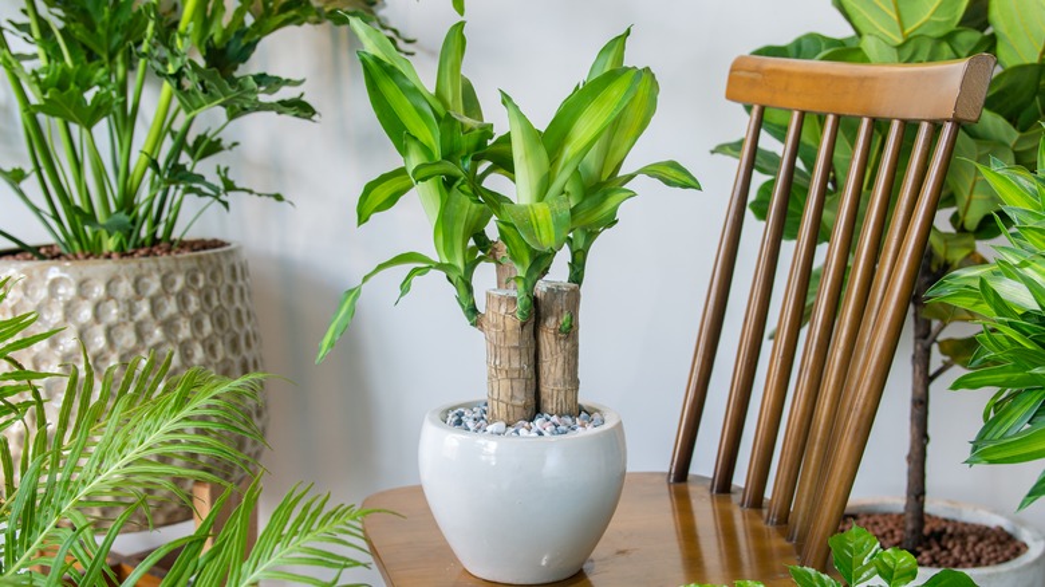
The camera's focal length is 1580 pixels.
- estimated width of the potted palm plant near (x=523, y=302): 0.33 m
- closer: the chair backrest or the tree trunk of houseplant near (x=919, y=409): the chair backrest
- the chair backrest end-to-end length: 0.45 m
